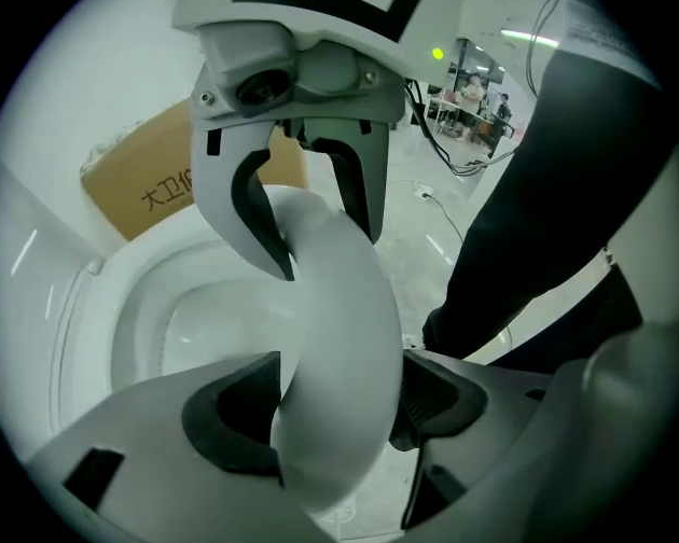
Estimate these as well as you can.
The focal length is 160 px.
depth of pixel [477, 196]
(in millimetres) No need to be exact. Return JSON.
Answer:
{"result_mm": 993}
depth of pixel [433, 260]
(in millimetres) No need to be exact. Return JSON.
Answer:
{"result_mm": 707}
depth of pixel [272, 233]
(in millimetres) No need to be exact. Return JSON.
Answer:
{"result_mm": 104}
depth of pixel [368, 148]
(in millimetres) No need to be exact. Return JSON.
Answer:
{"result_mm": 73}
